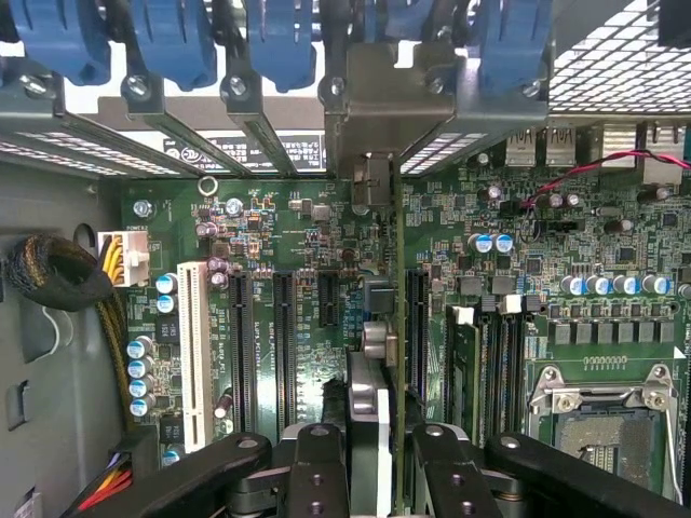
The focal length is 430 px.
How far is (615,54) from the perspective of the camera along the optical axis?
10.6 cm

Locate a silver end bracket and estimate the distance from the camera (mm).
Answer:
(373, 118), 93 mm

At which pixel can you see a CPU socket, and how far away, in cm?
(599,416), 20.7 cm

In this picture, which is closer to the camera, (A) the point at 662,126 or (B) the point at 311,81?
(B) the point at 311,81

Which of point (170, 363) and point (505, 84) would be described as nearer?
point (505, 84)

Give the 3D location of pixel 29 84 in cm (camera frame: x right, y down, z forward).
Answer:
(-6.2, -3.5, 8.3)

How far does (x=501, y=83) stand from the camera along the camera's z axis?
83 millimetres

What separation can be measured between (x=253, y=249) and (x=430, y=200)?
8.5 centimetres

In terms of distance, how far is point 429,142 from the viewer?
11.6 centimetres

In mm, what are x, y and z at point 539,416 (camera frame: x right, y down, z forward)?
(95, 75, 207)

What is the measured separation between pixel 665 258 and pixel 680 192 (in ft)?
0.106

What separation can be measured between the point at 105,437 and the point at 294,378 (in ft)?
0.289

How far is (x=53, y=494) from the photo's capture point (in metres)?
0.157

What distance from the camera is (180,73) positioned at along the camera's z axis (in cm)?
7.8

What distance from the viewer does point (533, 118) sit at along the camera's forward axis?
90 millimetres

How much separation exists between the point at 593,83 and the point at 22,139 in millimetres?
161

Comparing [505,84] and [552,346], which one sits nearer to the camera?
[505,84]

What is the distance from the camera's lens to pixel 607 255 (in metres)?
0.203

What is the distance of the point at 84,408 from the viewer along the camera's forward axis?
0.176 m

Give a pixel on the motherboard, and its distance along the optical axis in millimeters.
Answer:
[293, 232], 197 millimeters

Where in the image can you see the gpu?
(373,346)
